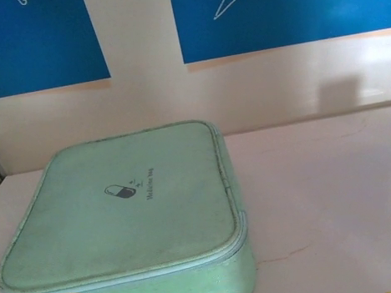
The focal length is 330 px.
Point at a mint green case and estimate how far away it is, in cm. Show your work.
Location: (126, 214)
Edges: (2, 261), (244, 207)
Apparent size = √((244 - 2)² + (261 - 207)²) = 248 px
Real size ≈ 22.6 cm
Distance = focal length · real size / apparent size = 330 · 22.6 / 248 = 30.1 cm
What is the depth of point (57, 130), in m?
0.592
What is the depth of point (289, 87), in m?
0.596
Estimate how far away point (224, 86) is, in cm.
58.0
